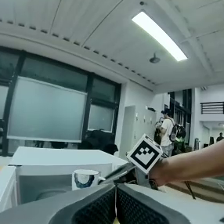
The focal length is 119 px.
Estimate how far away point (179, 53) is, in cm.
166.2
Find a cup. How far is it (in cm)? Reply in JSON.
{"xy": [84, 179], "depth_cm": 28.1}
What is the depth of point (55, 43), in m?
2.04
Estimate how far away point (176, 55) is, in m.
1.72
